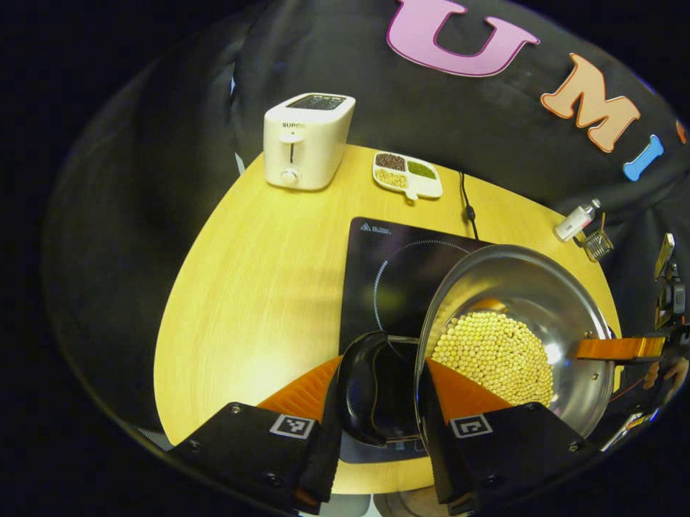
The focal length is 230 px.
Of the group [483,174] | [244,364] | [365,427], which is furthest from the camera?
[483,174]

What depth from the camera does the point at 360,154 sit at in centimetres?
50.8

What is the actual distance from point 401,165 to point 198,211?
0.61m

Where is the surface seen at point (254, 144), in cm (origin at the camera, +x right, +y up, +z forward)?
(-27.0, 35.8, 53.8)

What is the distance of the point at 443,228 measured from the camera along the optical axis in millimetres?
393

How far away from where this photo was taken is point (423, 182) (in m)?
0.45

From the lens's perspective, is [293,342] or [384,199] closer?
[293,342]

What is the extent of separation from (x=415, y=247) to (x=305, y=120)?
26.1 cm

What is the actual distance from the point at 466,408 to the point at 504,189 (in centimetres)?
70.9

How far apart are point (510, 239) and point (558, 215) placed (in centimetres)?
42.6

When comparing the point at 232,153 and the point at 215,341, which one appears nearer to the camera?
the point at 215,341

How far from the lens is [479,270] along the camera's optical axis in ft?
0.58

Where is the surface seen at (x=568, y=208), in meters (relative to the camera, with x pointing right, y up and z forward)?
(0.769, 0.215, 0.501)

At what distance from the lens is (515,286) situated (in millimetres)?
188

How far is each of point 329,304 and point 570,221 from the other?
0.67 m

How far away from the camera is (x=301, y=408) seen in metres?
0.08

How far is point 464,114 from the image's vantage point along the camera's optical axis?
0.38 m

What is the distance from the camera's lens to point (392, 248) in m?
0.29

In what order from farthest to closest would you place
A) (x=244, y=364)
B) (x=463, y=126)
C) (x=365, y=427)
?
1. (x=463, y=126)
2. (x=244, y=364)
3. (x=365, y=427)

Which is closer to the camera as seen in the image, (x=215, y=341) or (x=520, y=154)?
(x=215, y=341)

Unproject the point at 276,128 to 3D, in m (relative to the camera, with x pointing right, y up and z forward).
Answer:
(-0.114, 0.222, 0.286)

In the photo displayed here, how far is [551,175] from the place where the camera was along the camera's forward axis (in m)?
0.43

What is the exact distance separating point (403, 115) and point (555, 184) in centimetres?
52.9
